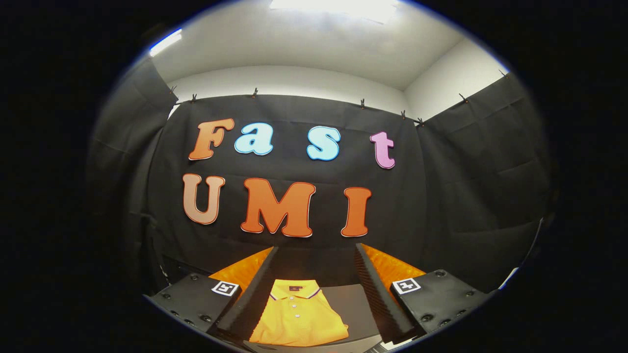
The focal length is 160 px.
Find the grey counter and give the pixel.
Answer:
[351, 303]

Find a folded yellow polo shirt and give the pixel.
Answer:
(296, 316)

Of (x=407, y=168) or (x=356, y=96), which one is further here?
(x=356, y=96)

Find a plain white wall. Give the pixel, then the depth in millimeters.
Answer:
(295, 81), 1317 millimeters

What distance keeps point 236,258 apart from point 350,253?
0.635 meters

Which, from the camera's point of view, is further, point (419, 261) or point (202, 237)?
point (419, 261)

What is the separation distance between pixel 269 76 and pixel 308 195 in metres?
1.513

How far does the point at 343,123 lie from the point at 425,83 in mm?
1519

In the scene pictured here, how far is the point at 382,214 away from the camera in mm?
871

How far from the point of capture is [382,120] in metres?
1.106

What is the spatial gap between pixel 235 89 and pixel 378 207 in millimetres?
1725

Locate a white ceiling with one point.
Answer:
(303, 38)

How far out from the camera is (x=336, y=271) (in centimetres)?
73.7

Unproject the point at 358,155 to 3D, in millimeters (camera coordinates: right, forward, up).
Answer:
(251, 953, 169)

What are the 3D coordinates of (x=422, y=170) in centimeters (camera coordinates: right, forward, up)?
(79.2, 101.2, 7.8)

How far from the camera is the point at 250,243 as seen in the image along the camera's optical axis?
71.7 centimetres

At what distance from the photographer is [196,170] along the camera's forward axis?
776 mm

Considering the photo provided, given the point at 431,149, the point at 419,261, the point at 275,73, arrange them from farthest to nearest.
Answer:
the point at 275,73 > the point at 431,149 > the point at 419,261

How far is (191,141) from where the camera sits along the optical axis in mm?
820

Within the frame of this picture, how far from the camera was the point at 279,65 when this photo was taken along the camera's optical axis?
1.374m

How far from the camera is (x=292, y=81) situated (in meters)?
1.308

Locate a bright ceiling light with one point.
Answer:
[338,7]

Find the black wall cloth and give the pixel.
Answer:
[441,196]
